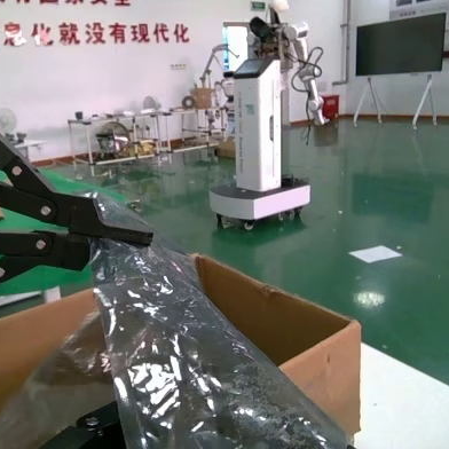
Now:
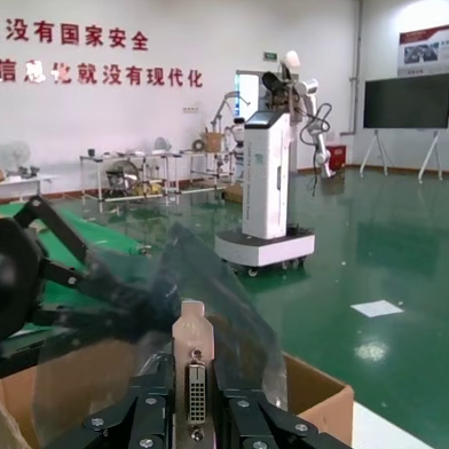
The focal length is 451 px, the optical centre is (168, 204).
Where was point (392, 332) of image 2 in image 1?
[391, 276]
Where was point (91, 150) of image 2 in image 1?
[78, 113]
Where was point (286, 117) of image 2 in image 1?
[277, 64]
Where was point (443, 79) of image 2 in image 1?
[437, 20]
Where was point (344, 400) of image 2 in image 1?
[350, 335]
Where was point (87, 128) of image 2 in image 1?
[73, 91]
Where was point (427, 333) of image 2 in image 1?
[426, 276]
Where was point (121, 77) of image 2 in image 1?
[105, 35]
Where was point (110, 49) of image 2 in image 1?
[91, 7]
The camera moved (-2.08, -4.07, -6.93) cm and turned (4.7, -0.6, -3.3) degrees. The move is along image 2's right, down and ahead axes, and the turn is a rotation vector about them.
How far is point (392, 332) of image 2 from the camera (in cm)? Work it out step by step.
Same point in image 1: (391, 276)
Lens distortion: small
Without the rotation = (391, 276) rotated by (-4.7, 0.6, 3.3) degrees = (395, 328)
Shift in y = 328 - 332 = -4 px, too small to triangulate
Depth by eye ~ 236.4 cm
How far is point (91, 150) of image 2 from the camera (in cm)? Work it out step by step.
Same point in image 1: (78, 113)
Lens distortion: small
Without the rotation = (78, 113) rotated by (-4.7, 0.6, 3.3) degrees = (88, 146)
Shift in y = 146 - 150 = -4 px, too small to triangulate
Depth by eye ~ 638.9 cm
